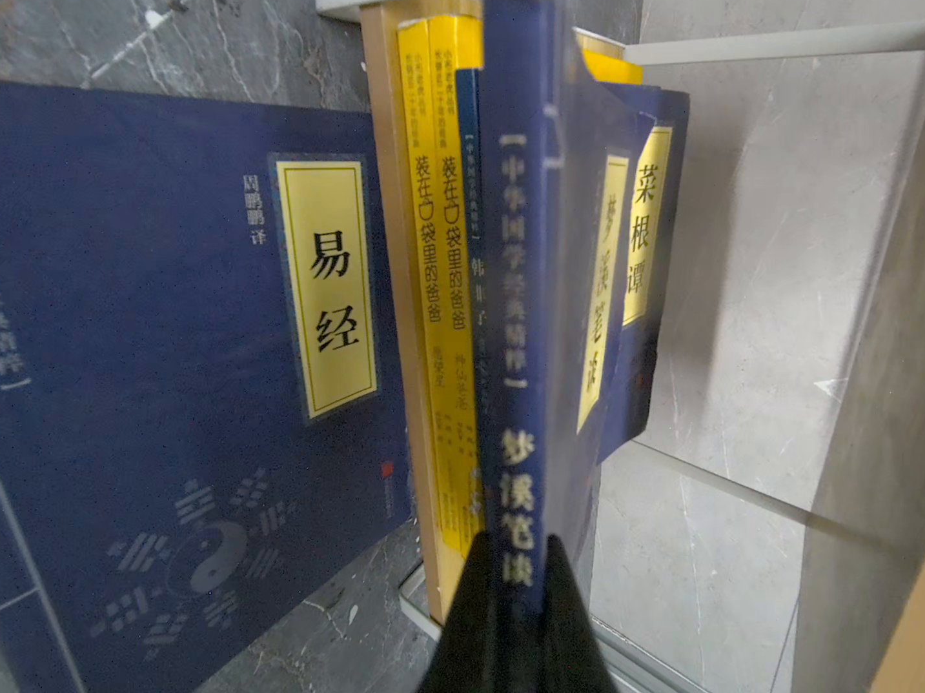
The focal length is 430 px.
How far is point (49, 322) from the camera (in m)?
0.108
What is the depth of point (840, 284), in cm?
37.4
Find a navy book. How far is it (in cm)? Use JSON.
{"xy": [168, 465], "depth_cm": 13.6}
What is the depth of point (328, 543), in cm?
19.1
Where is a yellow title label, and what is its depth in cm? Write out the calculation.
Pixel: (318, 186)
Endpoints: (318, 161), (340, 405)
Apparent span = √((340 - 318)² + (405 - 161)²) = 245 px
Physical span ≈ 9.1 cm
Depth = focal length × physical span / apparent span = 430 × 9.1 / 245 = 16.0 cm
